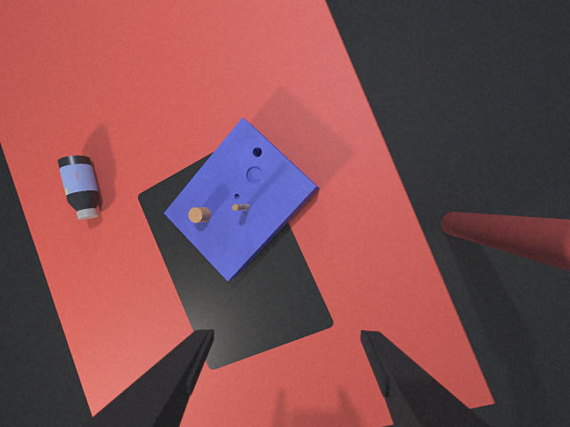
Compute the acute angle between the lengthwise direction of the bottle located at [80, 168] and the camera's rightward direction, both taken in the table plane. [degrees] 75°.
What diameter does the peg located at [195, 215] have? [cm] 2cm.
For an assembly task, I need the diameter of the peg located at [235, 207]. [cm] 1cm.
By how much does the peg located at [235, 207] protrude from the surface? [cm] 4cm.
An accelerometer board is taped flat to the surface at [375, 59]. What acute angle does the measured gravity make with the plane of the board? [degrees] 90°.
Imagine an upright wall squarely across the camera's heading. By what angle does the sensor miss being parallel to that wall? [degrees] 77°.
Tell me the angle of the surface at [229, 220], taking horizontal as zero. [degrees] 0°.
